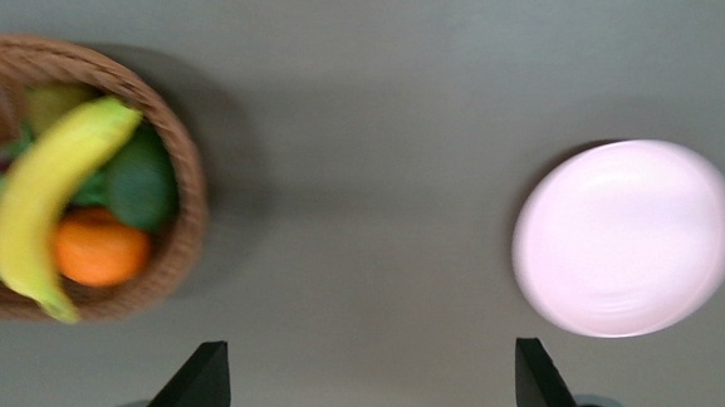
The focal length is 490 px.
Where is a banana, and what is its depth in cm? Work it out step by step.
Location: (82, 141)
Edges: (27, 296), (88, 101)
Span in the image = √((88 − 27)² + (296 − 101)²) = 204 px
Physical span ≈ 16.2 cm
Distance from the camera = focal length × physical span ÷ span in the image = 490 × 16.2 ÷ 204 = 38.9 cm
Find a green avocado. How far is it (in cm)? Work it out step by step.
Location: (141, 176)
Edges: (141, 124), (141, 229)
Span in the image = 229 − 124 = 105 px
Physical span ≈ 8.6 cm
Distance from the camera = focal length × physical span ÷ span in the image = 490 × 8.6 ÷ 105 = 40.1 cm
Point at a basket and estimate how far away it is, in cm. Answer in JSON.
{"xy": [32, 59], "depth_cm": 37.5}
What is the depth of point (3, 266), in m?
0.37
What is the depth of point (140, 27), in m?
0.43
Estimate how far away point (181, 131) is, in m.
0.39
